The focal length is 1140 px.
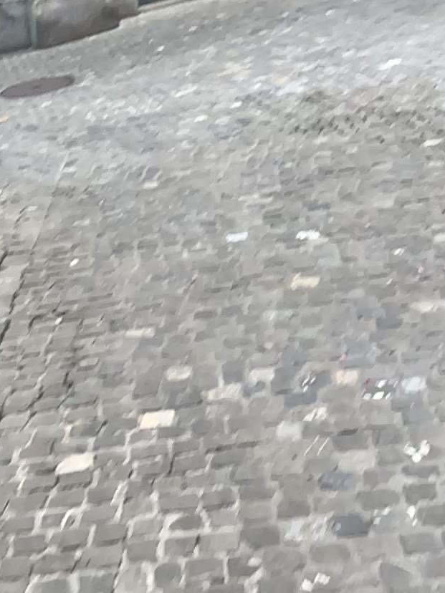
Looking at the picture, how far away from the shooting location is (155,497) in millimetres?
3082

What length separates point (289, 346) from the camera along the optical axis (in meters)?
3.93

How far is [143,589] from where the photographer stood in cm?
269

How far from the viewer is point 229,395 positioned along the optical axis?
3622 millimetres

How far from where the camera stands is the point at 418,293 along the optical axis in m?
4.26

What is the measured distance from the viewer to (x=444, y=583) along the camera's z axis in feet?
8.45

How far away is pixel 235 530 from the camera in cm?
289

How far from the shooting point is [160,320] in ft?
14.2
